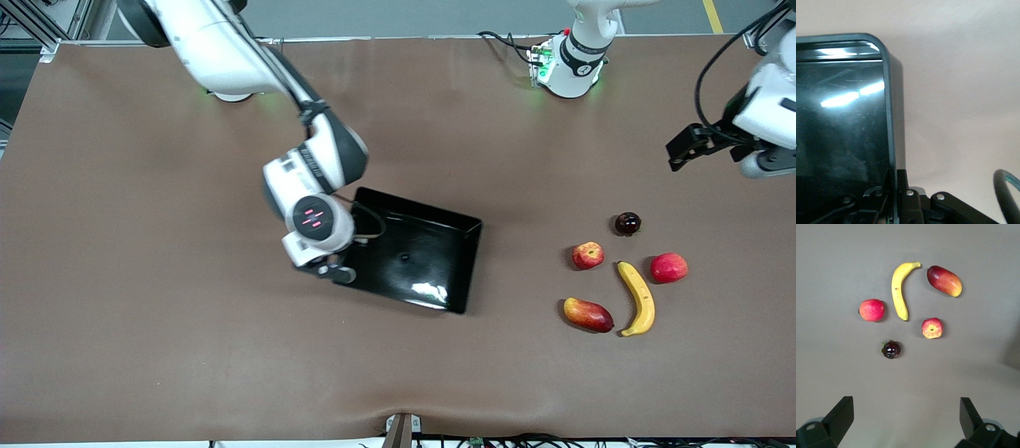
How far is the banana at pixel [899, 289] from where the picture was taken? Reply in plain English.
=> The banana at pixel [899, 289] is at a depth of 57.9 centimetres.
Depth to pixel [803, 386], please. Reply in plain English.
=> The depth at pixel [803, 386] is 72.6 centimetres.
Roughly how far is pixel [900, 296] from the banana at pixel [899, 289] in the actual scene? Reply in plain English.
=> Taking depth into account, pixel [900, 296] and the banana at pixel [899, 289] are 2.2 centimetres apart.
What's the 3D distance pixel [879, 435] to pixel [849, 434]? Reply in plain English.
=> Straight-line distance, pixel [879, 435] to pixel [849, 434]: 12.3 centimetres.
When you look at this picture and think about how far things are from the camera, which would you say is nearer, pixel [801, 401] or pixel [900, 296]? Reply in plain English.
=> From the camera's viewpoint, the closer of pixel [801, 401] and pixel [900, 296] is pixel [900, 296].
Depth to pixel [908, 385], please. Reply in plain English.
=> Along the camera's viewing axis, pixel [908, 385] is 65.5 centimetres out.
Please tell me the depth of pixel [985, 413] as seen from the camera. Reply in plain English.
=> The camera is separated from pixel [985, 413] by 62.0 centimetres.
